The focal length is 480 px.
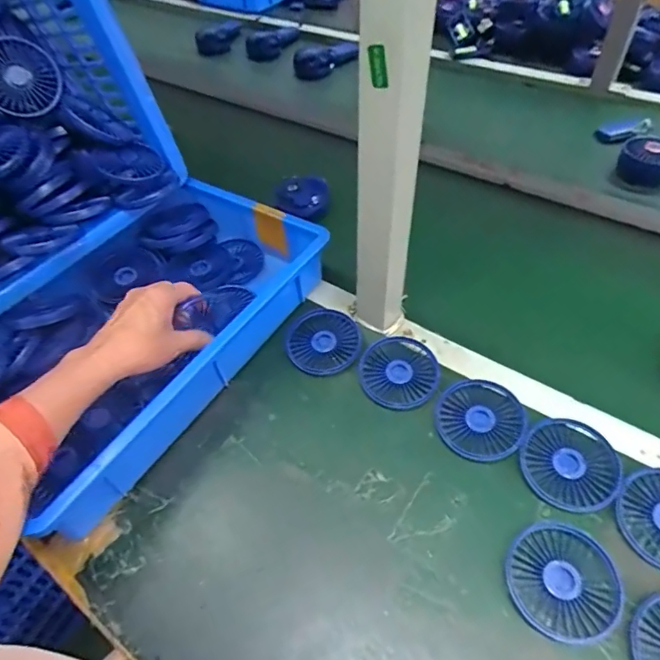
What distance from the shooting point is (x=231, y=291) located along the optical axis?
629 mm

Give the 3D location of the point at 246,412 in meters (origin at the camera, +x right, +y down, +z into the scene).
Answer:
(-0.093, 0.092, 0.530)

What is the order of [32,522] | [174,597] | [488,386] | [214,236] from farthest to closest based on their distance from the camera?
[214,236]
[488,386]
[174,597]
[32,522]

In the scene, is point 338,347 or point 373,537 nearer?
point 373,537

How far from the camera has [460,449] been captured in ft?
1.592

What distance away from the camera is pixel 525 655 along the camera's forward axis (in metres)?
0.374

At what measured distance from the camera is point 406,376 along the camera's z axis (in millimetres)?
534

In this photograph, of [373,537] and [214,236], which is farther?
[214,236]

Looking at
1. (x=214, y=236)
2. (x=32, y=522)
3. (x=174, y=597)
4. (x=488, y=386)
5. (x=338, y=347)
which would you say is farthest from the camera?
(x=214, y=236)

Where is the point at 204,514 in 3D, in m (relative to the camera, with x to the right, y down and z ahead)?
(-0.122, 0.181, 0.468)

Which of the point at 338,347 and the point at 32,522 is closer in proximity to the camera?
the point at 32,522

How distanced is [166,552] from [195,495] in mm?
56

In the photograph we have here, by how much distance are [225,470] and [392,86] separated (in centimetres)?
38.6

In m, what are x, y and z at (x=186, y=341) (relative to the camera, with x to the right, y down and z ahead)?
(-0.148, 0.012, 0.494)

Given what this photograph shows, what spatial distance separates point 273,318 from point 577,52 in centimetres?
92.2

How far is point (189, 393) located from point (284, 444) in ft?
0.367

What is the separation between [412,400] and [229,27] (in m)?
1.176

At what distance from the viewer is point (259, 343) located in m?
0.568

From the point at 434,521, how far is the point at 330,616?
0.123 m

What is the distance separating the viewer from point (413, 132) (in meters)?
0.413

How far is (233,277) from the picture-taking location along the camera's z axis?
628mm

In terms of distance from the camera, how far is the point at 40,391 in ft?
1.328

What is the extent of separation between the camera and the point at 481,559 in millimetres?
419
